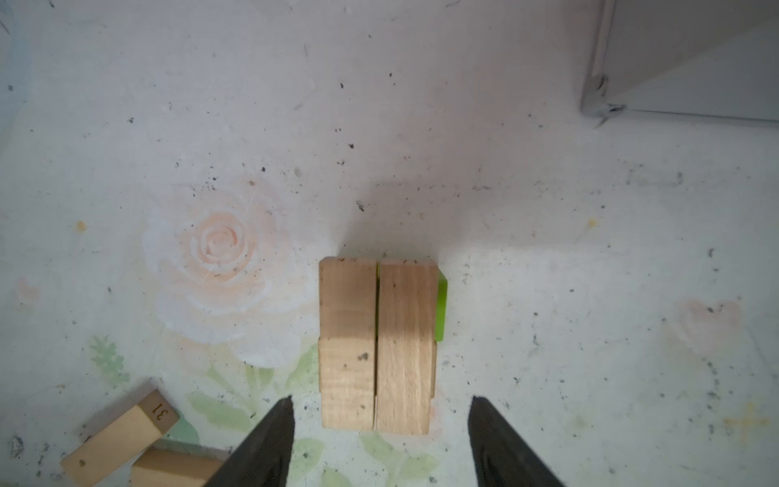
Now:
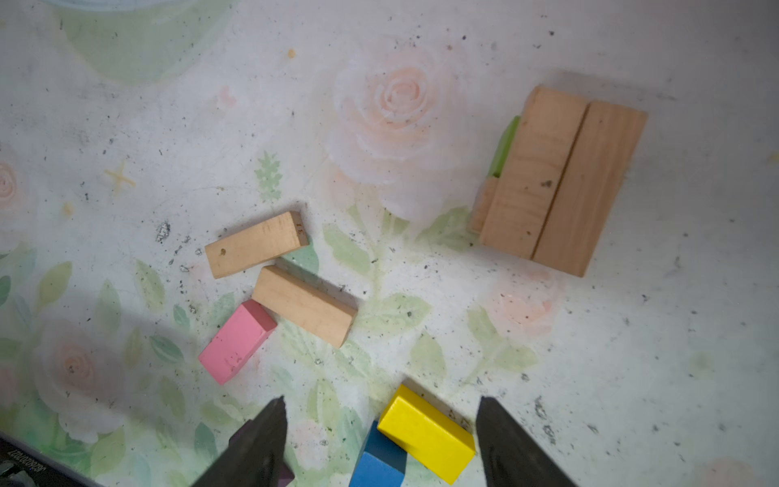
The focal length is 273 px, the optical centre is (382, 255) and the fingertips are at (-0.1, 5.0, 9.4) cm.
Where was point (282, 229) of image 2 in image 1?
[137, 423]
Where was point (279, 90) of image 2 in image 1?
[84, 268]
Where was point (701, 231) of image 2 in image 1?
[547, 308]
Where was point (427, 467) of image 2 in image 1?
out of view
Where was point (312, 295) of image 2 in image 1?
[194, 478]
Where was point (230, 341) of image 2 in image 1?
out of view
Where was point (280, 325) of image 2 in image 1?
out of view
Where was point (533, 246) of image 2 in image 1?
[371, 418]
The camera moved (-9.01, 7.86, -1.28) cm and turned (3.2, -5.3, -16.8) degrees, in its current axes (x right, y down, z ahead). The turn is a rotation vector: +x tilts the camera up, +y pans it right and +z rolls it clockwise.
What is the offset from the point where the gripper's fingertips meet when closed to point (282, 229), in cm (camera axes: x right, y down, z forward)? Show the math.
Match in image 1: (137, 423)
Lens distortion: small
With the camera's turn undone = (137, 423) rotated by (-3.2, 5.3, 16.8) degrees = (136, 358)
Parallax in x = 136 − 282 = -146 px
Pixels from centre = 136 − 382 = -246 px
Depth = (focal length × move right − pixels from centre × move ahead) ÷ parallax = (273 × (-9.01) − (-246) × (-1.28)) ÷ (-146) = (-2459.73 − 314.88) ÷ (-146) = -2774.61 ÷ (-146) = 19.0 cm
Right of the camera = (x − centre x) × depth ÷ focal length = (282 − 382) × 19.0 ÷ 273 = -7.0 cm
Down from the camera = (y − centre y) × depth ÷ focal length = (229 − 255) × 19.0 ÷ 273 = -1.8 cm
Offset = (right, down, depth) − fingertips = (-7.0, -1.8, 19.0) − (-0.1, 5.0, 9.4) = (-6.9, -6.8, 9.6) cm
Between the fingers? no
